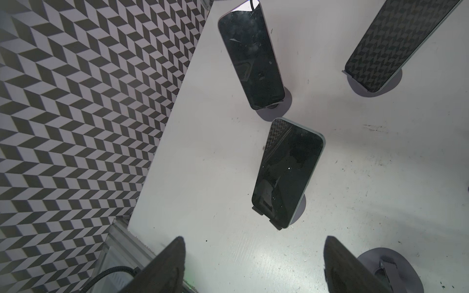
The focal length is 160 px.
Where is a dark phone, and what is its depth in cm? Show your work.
Location: (406, 21)
Edge pixels: (377, 13), (417, 48)
Apparent size = √((417 - 377)² + (48 - 13)²) = 53 px
Real size ≈ 6.7 cm
Depth = focal length × real size / apparent size = 160 × 6.7 / 53 = 20.2 cm
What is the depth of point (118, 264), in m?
0.468
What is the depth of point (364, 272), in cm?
6.7
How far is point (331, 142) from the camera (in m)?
0.311
